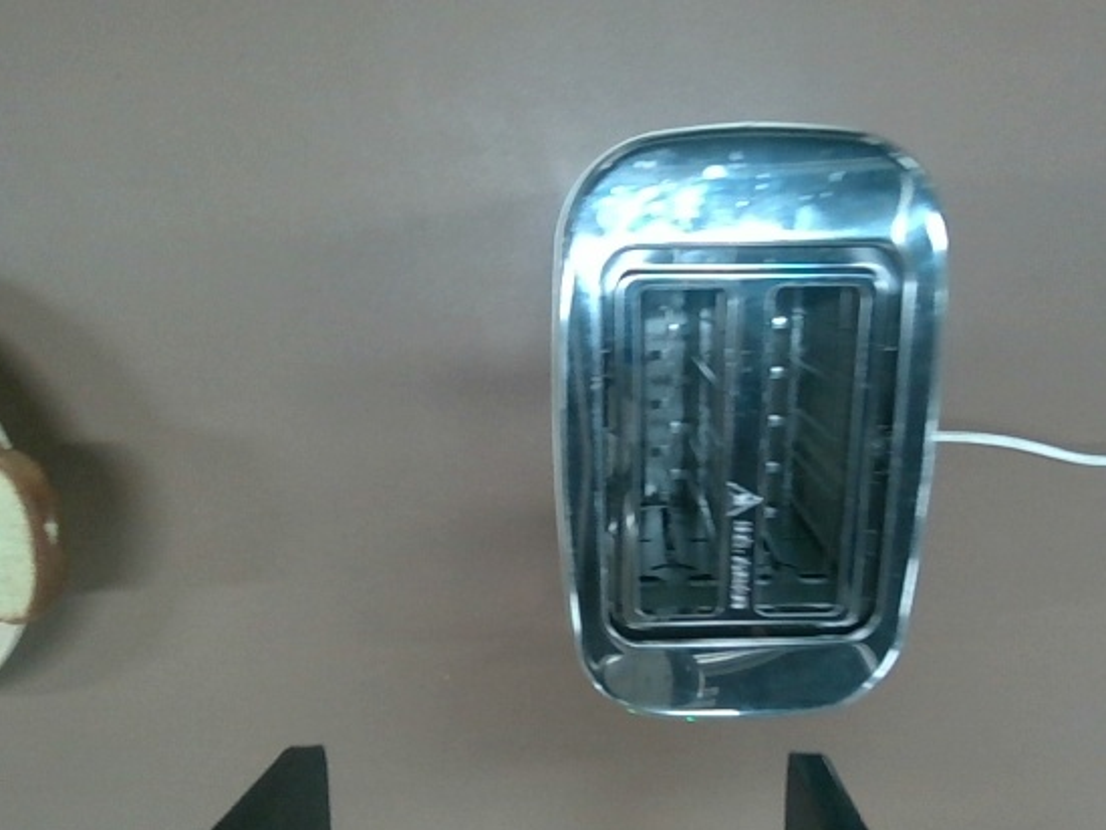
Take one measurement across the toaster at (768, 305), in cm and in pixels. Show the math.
True size ≈ 20.5 cm
Opposite edges: (666, 131), (918, 560)
Size in pixels = √((918 − 666)² + (560 − 131)²) = 498 px
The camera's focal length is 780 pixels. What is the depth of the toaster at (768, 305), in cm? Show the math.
Distance = focal length × true size / size in pixels = 780 × 20.5 / 498 = 32.1 cm
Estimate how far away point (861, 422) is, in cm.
32.4
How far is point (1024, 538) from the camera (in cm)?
52.4
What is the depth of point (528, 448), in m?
0.51
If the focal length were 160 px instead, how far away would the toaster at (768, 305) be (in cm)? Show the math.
Distance = focal length × true size / size in pixels = 160 × 20.5 / 498 = 6.6 cm
